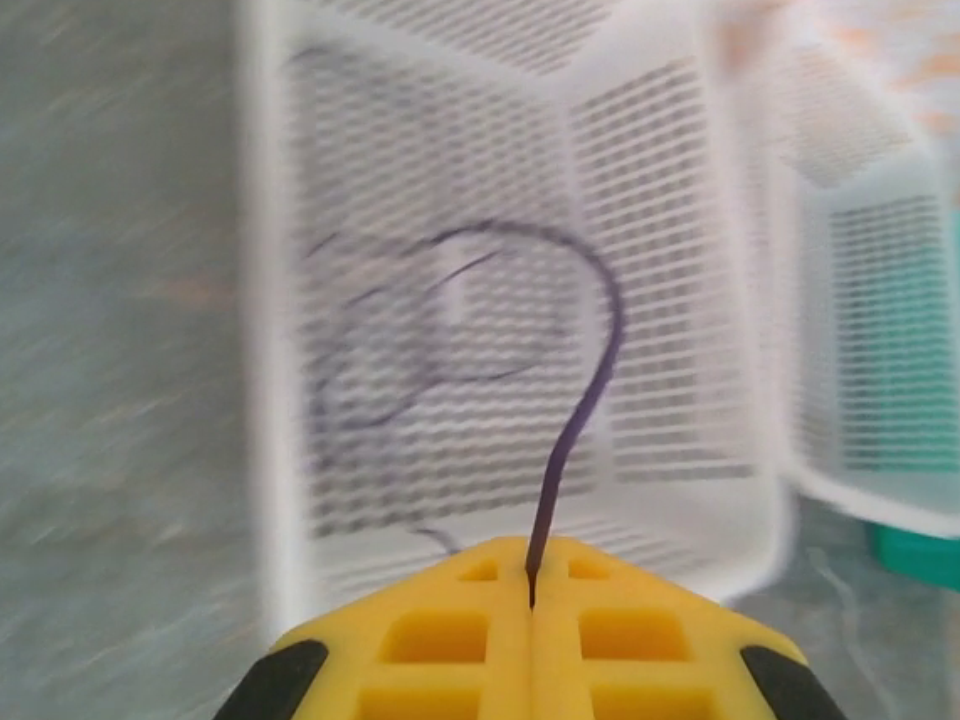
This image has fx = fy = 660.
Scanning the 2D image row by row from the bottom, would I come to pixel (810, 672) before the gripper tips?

Yes.

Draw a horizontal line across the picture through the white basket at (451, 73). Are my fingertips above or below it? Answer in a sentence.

In the picture, the fingertips are below the white basket at (451, 73).

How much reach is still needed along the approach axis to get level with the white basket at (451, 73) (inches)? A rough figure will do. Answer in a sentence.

To be level with the white basket at (451, 73), the gripper must still advance 14 in.

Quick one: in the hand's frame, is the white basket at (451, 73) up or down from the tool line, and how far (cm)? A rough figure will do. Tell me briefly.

The gripper should go 4 cm up.

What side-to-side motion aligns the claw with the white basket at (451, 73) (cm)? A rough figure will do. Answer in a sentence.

Measured left/right from the fingertips, the white basket at (451, 73) sits 5 cm left.

